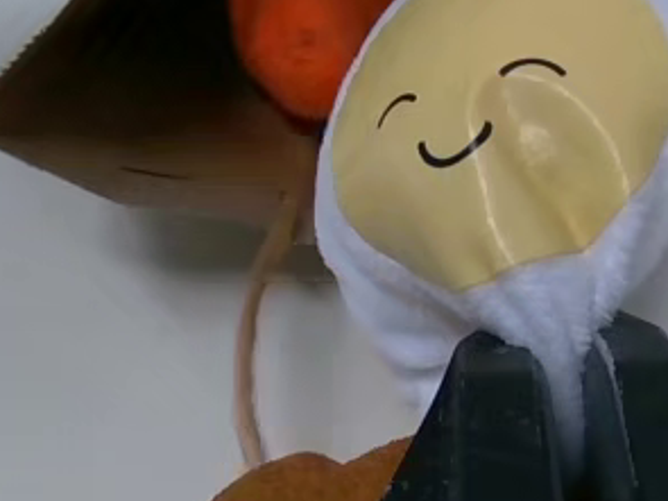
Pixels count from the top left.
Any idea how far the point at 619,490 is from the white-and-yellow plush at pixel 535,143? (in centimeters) 4.0
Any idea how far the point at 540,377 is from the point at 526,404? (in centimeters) 0.4
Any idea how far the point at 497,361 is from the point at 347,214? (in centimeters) 4.5
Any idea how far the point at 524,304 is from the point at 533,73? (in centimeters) 2.9
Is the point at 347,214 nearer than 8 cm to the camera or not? Nope
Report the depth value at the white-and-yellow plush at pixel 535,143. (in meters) 0.093
